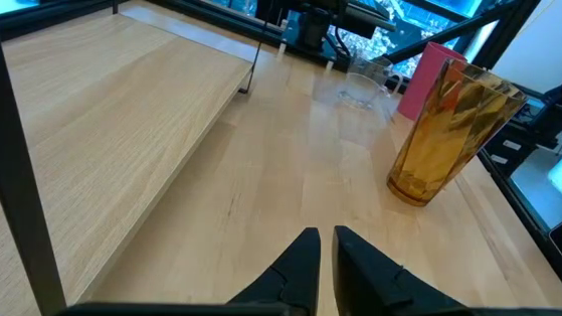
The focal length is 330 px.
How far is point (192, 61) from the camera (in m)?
0.406
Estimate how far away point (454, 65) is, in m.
0.355
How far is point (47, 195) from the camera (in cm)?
19.6
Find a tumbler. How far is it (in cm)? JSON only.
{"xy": [453, 132], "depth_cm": 34.4}
